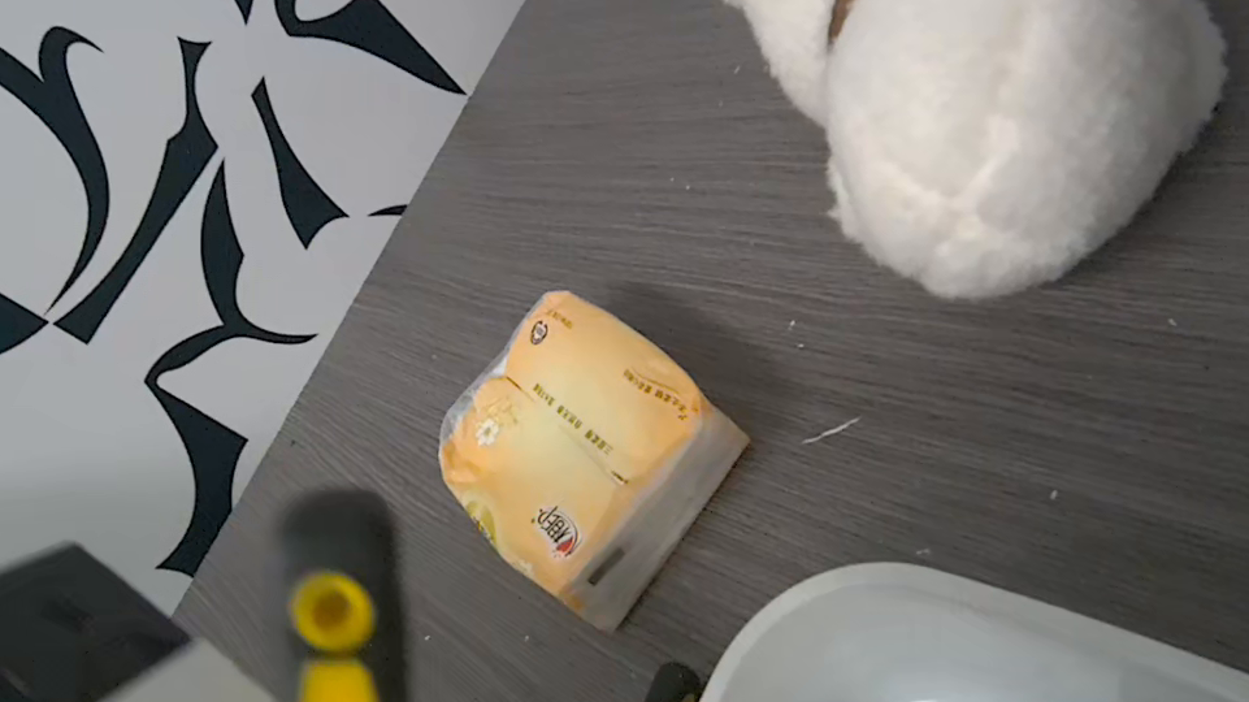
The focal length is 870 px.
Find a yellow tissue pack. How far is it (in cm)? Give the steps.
Pixel: (594, 451)
Edge pixels: (504, 559), (657, 347)
Size in pixels = sqrt((657 - 504)^2 + (559 - 347)^2) = 261 px
Real size ≈ 10.4 cm
Distance = focal length * real size / size in pixels = 870 * 10.4 / 261 = 34.7 cm
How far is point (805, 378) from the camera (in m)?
0.360
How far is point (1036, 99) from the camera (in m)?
0.239
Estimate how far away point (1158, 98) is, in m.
0.248
